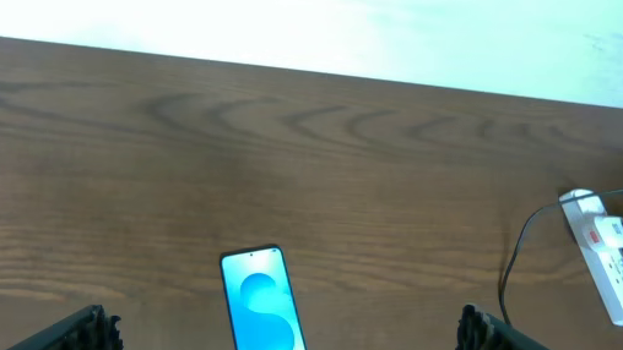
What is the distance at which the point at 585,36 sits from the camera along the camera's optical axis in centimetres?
65.4

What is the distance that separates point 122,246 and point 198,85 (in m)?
0.256

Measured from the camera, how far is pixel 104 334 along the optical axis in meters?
0.089

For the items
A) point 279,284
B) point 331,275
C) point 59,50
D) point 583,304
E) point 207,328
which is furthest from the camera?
point 583,304

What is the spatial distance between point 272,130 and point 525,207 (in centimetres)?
41.2

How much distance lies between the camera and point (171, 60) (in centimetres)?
58.0

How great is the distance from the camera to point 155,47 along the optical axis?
1.865ft

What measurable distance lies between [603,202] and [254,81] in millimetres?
618

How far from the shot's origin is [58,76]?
1.692ft

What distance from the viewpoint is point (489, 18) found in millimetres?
598

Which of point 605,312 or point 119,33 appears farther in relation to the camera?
point 605,312

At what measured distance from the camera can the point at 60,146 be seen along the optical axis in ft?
1.544

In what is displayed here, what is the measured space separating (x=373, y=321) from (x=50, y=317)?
35.3cm

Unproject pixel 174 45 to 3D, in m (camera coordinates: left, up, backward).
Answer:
(0.197, 0.186, -0.570)

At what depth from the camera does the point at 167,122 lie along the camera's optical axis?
0.527 m

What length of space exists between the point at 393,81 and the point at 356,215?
27.3cm

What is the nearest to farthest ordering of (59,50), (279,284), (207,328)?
1. (207,328)
2. (279,284)
3. (59,50)

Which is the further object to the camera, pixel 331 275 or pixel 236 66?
pixel 236 66

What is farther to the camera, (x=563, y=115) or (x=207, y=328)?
(x=563, y=115)

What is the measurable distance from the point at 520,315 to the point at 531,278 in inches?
2.45

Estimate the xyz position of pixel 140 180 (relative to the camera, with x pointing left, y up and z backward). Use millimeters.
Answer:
(210, -7, -479)

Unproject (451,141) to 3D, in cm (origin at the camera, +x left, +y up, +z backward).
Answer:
(-22.7, 5.4, -66.1)

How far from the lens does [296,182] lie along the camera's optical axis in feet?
1.769
